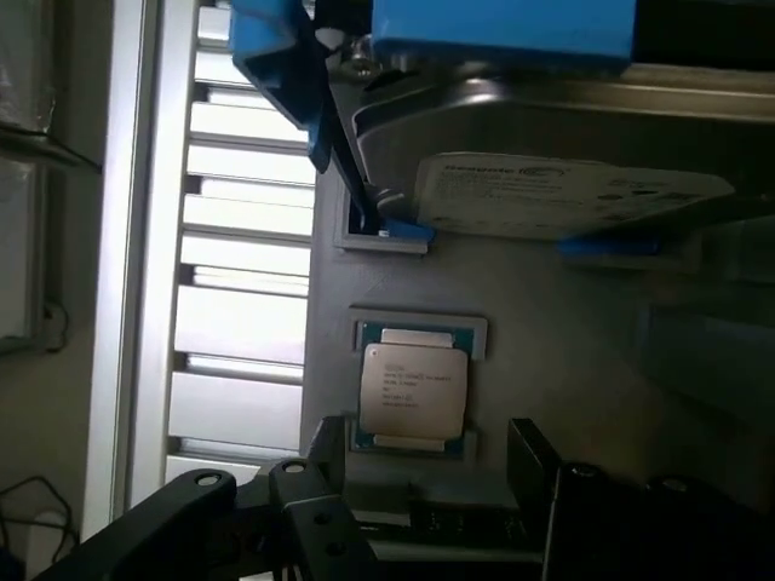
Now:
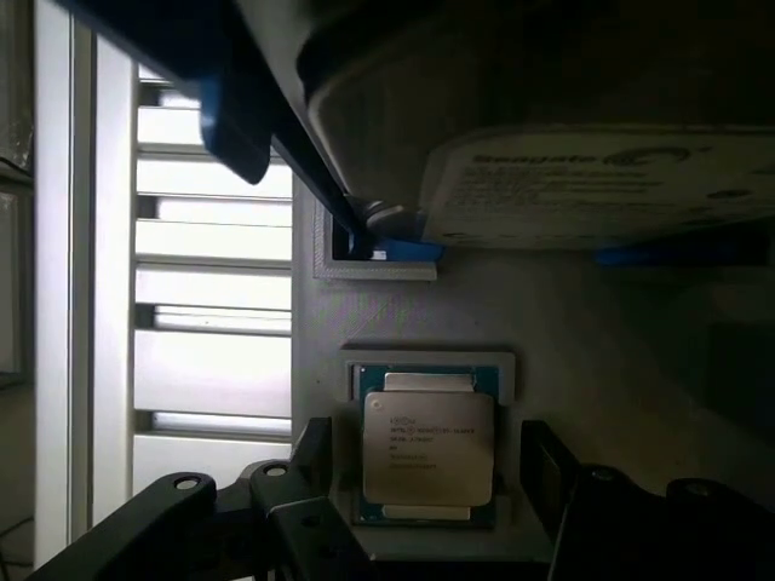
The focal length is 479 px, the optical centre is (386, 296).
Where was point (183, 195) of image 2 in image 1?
[223, 176]
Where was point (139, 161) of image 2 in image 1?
[191, 147]
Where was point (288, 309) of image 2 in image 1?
[305, 274]
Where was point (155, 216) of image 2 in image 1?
[199, 192]
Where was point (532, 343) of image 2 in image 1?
[503, 313]
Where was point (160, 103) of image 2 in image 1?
[208, 99]
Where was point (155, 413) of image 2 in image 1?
[190, 354]
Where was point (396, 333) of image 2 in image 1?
[393, 299]
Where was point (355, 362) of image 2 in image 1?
[359, 319]
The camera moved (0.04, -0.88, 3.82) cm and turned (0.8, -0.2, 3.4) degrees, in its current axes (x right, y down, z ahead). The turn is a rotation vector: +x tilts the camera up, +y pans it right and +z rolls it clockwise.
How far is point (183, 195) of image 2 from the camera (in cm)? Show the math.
Match in image 1: (223, 176)
Lens distortion: small
Corrected for the turn = (223, 176) rotated by (-0.8, 0.2, -3.4) degrees = (219, 193)
Shift in x = 219 - 183 = 36 px
Pixels from centre = 219 - 386 = -167 px
Depth = (focal length · move right - pixels from centre · move ahead) / shift = (479 · 0.04 - (-167) · 3.82) / 36 = (19.16 - (-637.94)) / 36 = 657.1 / 36 = 18.3 cm
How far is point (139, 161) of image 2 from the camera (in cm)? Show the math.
Match in image 1: (191, 147)
Lens distortion: small
Corrected for the turn = (191, 147) rotated by (-0.8, 0.2, -3.4) degrees = (185, 166)
Shift in x = 185 - 139 = 46 px
Pixels from centre = 185 - 386 = -201 px
Depth = (focal length · move right - pixels from centre · move ahead) / shift = (479 · 0.04 - (-201) · 3.82) / 46 = (19.16 - (-767.82)) / 46 = 786.98 / 46 = 17.1 cm
